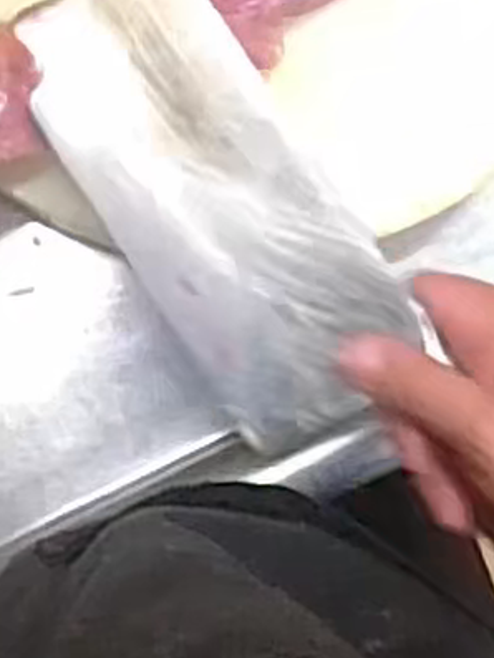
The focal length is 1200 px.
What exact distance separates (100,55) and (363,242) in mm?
125

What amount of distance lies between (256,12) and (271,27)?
11 mm

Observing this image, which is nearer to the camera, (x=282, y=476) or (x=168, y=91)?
(x=168, y=91)

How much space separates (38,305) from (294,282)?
173 millimetres

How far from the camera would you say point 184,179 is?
46.7 centimetres

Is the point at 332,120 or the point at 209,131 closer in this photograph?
the point at 209,131

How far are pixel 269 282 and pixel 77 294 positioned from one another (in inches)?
6.08

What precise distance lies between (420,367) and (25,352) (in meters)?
0.224

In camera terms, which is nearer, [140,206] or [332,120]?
[140,206]

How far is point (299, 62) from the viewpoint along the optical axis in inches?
20.48

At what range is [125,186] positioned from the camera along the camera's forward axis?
18.46 inches

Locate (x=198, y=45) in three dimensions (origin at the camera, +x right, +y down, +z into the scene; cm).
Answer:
(-1.8, -10.9, 45.6)

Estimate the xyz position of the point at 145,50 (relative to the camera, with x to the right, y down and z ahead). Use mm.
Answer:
(-39, -108, 458)

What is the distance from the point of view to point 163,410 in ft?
1.971

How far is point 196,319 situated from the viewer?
476 mm

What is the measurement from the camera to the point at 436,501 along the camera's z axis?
18.33 inches

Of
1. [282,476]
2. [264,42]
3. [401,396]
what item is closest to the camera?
[401,396]

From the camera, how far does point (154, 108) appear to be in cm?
46.3

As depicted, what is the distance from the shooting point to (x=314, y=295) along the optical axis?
0.468m

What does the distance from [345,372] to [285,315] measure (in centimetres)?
3.2

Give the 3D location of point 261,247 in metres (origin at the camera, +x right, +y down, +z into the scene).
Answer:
(0.005, -0.032, 0.469)

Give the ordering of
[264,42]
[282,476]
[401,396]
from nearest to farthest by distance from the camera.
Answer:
1. [401,396]
2. [264,42]
3. [282,476]

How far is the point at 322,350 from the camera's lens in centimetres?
47.0
